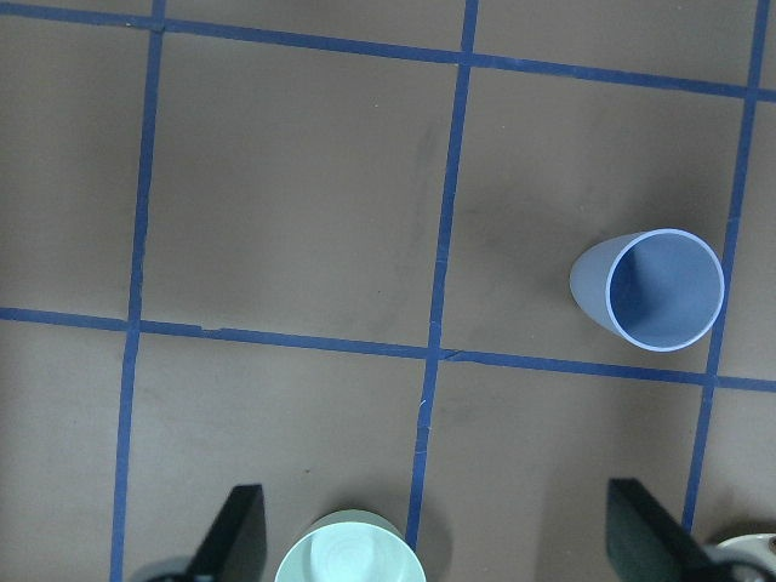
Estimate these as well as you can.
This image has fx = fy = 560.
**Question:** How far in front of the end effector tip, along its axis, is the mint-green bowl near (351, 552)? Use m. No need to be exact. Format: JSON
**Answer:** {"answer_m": 0.30}

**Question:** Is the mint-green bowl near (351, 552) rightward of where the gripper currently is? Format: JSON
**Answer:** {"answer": false}

